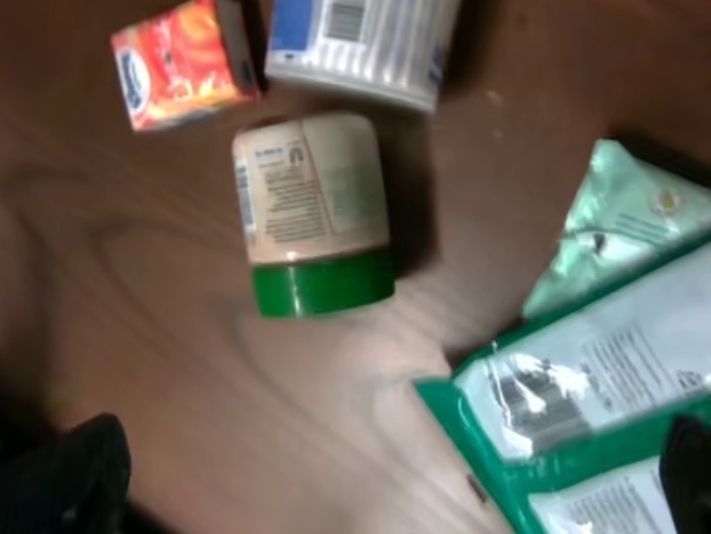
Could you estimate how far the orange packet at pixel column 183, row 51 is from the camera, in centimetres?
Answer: 26.9 centimetres
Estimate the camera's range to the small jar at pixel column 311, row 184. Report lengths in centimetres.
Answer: 21.8 centimetres
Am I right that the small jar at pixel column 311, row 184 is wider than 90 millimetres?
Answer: no
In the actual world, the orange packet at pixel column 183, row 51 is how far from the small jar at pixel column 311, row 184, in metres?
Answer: 0.117 metres
